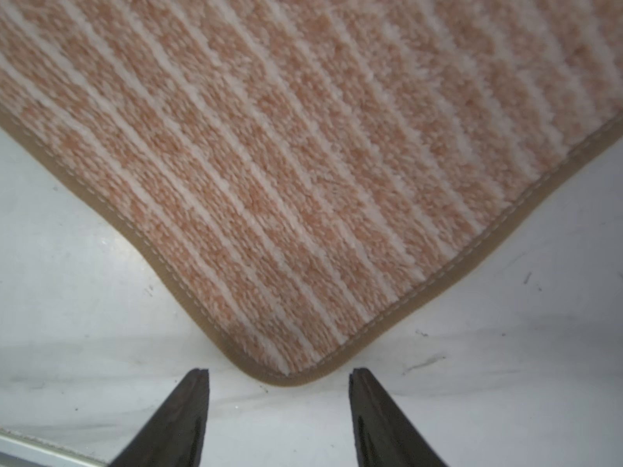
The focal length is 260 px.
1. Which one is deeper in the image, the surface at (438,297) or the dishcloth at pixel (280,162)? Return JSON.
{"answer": "surface at (438,297)"}
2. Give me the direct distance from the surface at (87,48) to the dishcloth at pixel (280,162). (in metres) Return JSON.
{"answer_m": 0.075}
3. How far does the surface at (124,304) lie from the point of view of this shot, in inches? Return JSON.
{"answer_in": 4.0}
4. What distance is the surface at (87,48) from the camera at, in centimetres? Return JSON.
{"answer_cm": 8.2}
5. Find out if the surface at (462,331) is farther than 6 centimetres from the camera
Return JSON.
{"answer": true}
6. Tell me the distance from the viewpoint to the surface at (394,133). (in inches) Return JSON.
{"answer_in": 4.0}
